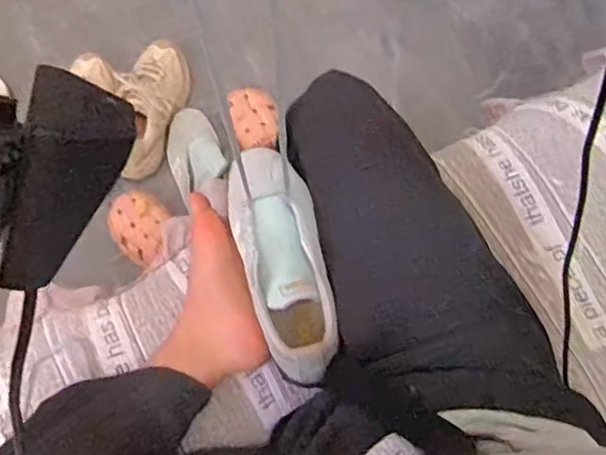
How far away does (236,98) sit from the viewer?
1.124 m

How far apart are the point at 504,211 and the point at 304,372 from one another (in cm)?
29.2

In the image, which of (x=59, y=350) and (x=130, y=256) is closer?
(x=59, y=350)

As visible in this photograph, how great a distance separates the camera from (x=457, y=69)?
117.0 cm

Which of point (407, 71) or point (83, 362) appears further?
point (407, 71)

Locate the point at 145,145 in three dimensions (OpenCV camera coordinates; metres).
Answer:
(-0.277, -0.144, 1.080)

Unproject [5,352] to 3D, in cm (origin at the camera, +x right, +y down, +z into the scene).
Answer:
(-32.6, 13.7, 67.3)

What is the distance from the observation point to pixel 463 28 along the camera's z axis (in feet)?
3.831

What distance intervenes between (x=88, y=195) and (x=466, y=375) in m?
0.454

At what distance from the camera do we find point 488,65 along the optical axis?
3.824 feet

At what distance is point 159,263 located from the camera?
744mm

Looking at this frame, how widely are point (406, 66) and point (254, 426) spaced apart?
2.612 feet

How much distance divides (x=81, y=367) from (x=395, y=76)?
82.3 centimetres

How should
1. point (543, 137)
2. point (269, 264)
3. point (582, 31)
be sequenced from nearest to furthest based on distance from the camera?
1. point (269, 264)
2. point (543, 137)
3. point (582, 31)

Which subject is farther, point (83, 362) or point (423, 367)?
point (83, 362)

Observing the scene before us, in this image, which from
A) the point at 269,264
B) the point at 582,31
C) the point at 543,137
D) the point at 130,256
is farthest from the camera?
the point at 582,31

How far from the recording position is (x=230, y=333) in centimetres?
62.9

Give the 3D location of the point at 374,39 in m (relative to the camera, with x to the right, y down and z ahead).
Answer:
(0.140, -0.368, 1.209)

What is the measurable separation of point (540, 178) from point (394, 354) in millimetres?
278

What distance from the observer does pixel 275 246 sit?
637mm

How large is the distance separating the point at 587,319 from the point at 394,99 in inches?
25.71

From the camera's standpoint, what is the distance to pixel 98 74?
1090 mm

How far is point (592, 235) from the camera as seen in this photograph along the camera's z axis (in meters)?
0.684
